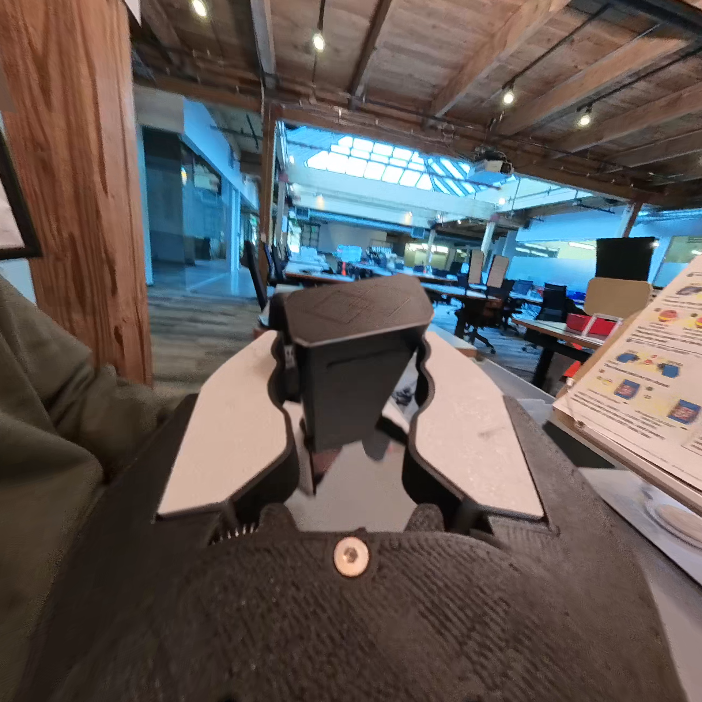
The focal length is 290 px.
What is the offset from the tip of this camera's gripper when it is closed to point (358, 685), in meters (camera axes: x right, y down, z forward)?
(0.001, 0.051, -0.107)

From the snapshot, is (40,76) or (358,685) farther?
(40,76)

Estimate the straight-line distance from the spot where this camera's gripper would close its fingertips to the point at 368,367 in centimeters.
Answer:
4.0

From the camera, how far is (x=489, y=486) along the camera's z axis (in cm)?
6.5

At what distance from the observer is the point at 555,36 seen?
3.068 m

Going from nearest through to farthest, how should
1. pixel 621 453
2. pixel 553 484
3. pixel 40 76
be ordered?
pixel 553 484 < pixel 621 453 < pixel 40 76

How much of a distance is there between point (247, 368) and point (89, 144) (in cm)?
86.6

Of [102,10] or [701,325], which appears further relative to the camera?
[102,10]

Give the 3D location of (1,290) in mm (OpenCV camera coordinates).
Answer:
(-293, -51, 247)

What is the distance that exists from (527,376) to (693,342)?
3291 mm

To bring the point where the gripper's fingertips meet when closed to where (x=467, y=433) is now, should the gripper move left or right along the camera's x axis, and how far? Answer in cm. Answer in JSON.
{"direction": "right", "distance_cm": 3.0}

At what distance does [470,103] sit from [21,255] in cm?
582.0

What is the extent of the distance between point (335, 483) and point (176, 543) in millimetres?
369

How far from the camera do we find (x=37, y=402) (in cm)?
27.1

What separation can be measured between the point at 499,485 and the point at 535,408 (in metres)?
0.544

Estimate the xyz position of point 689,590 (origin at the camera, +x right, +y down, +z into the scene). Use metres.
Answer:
(0.370, 0.262, 0.322)

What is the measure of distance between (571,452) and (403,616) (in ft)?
2.235

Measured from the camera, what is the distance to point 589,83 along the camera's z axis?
11.141ft

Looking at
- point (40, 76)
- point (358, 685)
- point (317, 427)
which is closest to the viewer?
point (358, 685)

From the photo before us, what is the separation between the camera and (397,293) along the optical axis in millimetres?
103

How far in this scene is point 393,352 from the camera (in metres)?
0.105

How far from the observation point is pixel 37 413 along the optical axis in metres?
0.269

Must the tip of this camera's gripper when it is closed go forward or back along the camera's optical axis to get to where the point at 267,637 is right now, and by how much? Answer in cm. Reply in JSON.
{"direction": "back", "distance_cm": 10.3}

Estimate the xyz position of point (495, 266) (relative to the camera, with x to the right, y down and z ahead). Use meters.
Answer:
(1.528, -0.892, 3.105)

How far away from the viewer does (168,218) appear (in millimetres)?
4982

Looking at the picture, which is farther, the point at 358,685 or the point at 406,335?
the point at 406,335

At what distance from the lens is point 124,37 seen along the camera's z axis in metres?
0.677
